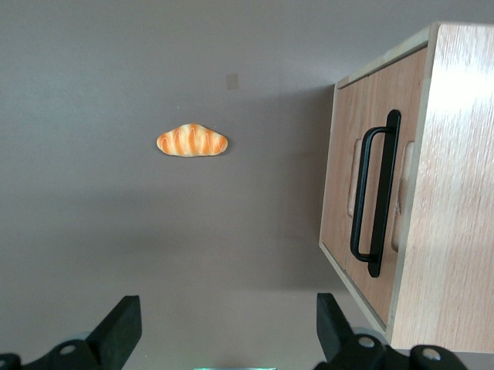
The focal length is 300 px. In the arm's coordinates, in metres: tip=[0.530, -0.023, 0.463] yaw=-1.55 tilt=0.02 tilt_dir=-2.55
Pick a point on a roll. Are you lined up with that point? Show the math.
Roll: pixel (193, 141)
Where the gripper would land: (239, 173)
Gap right in the picture ≈ -0.087 m
Gap up in the picture ≈ 0.068 m
Picture right, in the arm's axes = (cos(yaw), sin(yaw)) = (cos(-1.55), sin(-1.55)) = (0.021, -1.000)
Picture up, in the arm's axes = (-sin(yaw), cos(yaw)) = (1.000, 0.021)
Move = gap right * picture right + gap up * picture up = -0.087 * (0.021, -1.000) + 0.068 * (1.000, 0.021) = (0.066, 0.088) m
Goal = tip + move = (0.530, -0.023) + (0.066, 0.088) = (0.596, 0.065) m
Distance to move = sqrt(0.066^2 + 0.088^2) = 0.110 m
Lined up (within 0.02 m)? 0.110 >= 0.02, so no
